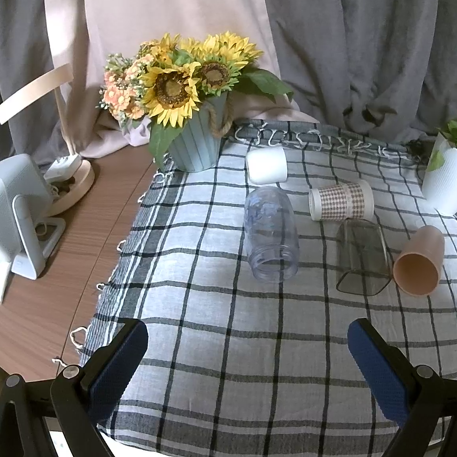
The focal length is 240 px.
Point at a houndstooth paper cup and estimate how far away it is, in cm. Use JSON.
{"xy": [339, 202], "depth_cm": 34.4}
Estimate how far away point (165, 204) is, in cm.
41.1
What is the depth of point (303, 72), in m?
0.44
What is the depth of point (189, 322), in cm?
28.6
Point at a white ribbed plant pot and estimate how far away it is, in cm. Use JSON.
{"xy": [450, 186], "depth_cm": 35.8}
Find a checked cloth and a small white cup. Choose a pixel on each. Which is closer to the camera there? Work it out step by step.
Checked cloth: pixel (246, 376), depth ~ 24.7 cm
Small white cup: pixel (266, 165), depth ~ 39.9 cm
Compare the depths: 24.7 < 39.9
Closer: checked cloth
